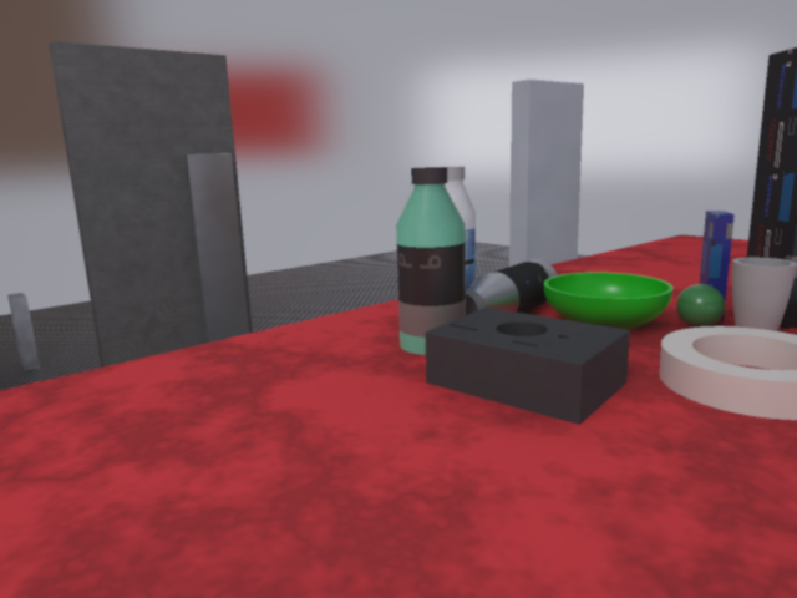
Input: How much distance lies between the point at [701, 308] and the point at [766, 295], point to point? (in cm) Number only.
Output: 5.2
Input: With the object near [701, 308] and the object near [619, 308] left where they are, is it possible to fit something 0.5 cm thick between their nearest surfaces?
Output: yes
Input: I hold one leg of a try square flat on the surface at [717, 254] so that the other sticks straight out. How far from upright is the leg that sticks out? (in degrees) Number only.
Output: 89
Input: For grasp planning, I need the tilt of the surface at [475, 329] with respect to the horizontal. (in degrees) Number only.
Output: 1
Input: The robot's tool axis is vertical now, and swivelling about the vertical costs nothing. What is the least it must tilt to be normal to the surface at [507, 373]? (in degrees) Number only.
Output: 90
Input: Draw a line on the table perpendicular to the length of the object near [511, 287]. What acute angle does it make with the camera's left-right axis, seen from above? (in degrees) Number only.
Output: 41
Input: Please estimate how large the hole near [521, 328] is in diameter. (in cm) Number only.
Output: 3.7
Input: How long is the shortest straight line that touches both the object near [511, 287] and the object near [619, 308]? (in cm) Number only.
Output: 1.0
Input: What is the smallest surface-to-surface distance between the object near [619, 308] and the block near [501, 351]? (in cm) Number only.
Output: 7.6
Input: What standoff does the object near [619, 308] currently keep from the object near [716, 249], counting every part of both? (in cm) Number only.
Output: 3.9
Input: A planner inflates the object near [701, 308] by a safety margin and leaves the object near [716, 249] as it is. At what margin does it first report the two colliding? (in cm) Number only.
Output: 0.5
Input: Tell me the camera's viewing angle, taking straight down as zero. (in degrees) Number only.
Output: 76
